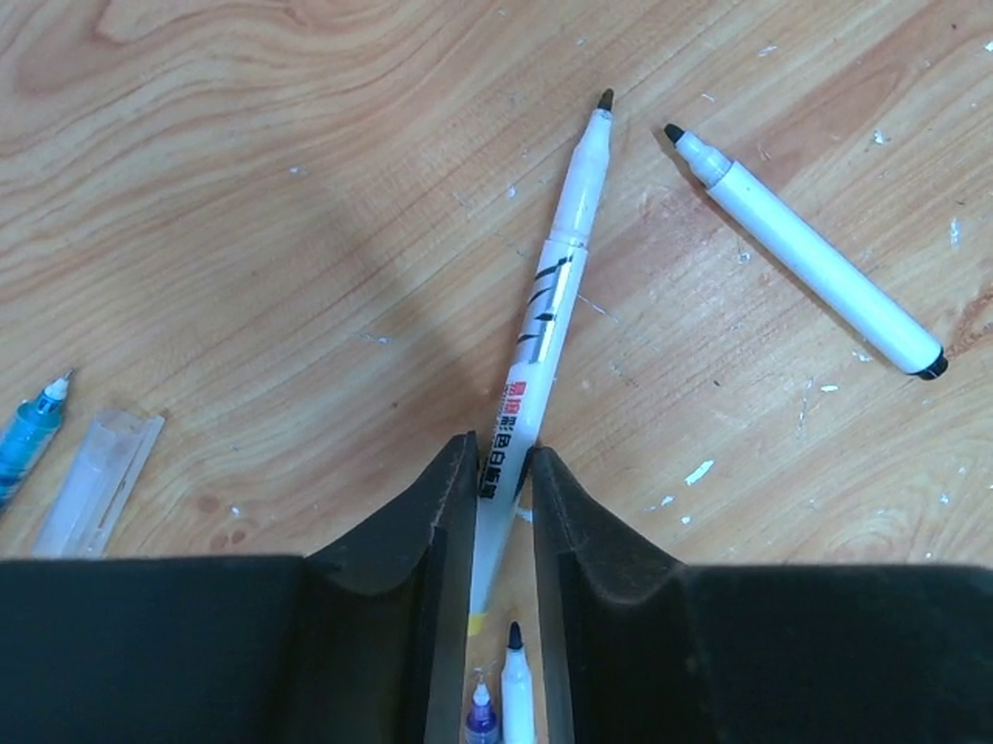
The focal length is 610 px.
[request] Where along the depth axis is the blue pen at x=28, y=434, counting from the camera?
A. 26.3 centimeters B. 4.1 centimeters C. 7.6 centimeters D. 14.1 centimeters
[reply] D.
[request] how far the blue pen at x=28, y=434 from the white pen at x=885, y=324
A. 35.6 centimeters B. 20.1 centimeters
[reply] B.
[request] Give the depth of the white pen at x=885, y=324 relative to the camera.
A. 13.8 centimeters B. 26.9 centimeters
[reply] A.
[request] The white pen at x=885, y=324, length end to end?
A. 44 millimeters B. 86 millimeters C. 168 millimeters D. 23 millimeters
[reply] B.
